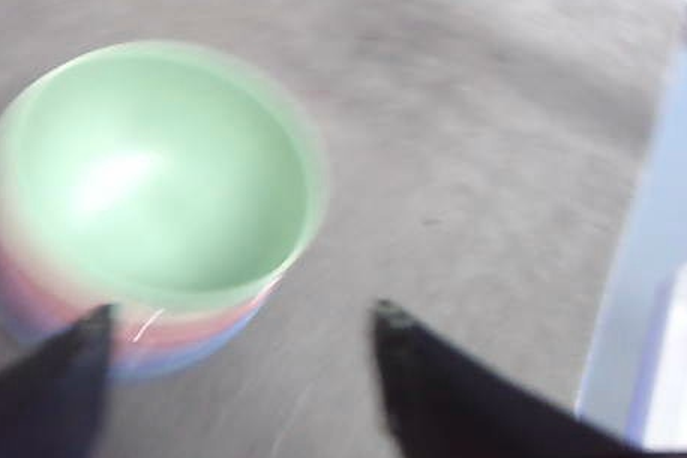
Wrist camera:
[request] From the wrist camera view, how far is the green bowl at (156,176) from the fingertips in centimeters? Use a full sentence.
[reply] From the fingertips, the distance to the green bowl at (156,176) comes to 20.6 centimetres.
